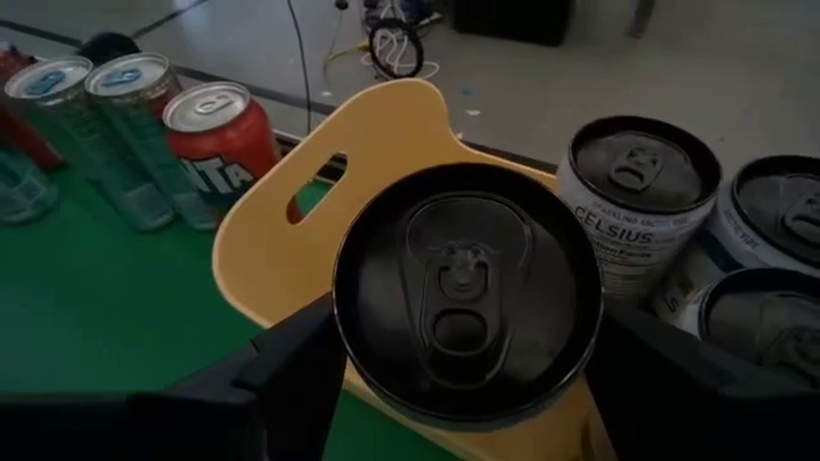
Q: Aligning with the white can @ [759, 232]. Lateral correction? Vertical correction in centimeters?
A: 10.2 to the right, 0.9 up
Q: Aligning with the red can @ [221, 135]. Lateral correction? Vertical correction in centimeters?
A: 12.8 to the left, 2.3 up
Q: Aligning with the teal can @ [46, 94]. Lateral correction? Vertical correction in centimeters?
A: 24.3 to the left, 4.6 up
